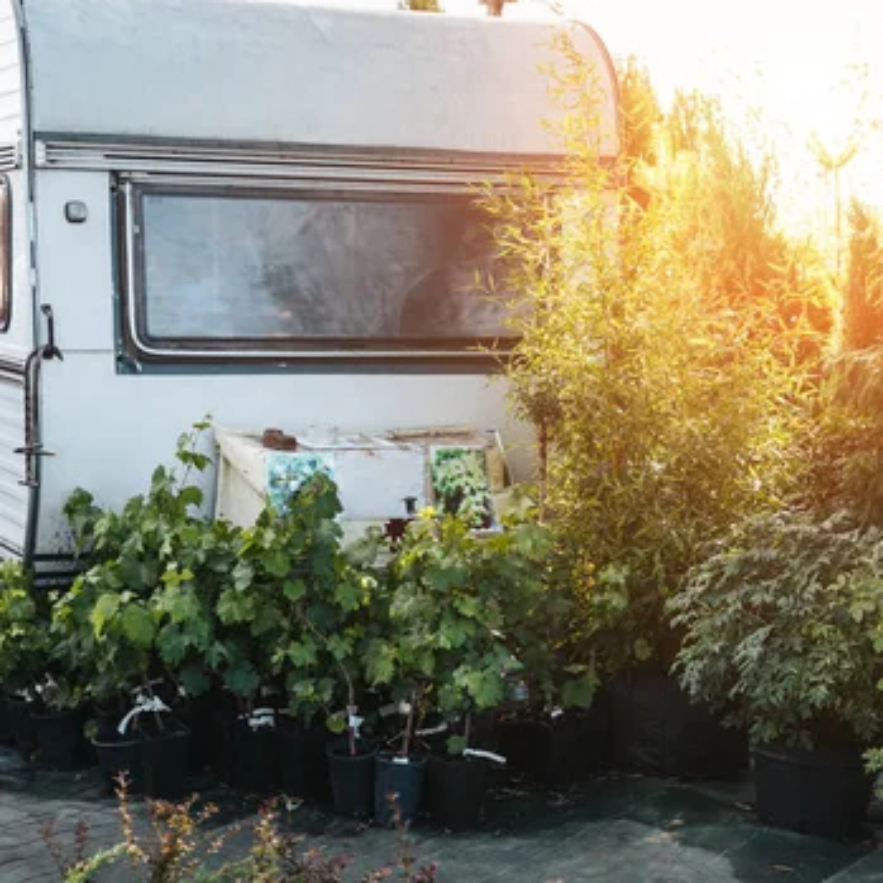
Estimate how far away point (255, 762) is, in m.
6.621
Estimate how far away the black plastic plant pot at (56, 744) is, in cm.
694.1
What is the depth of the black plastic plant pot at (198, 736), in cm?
689.8
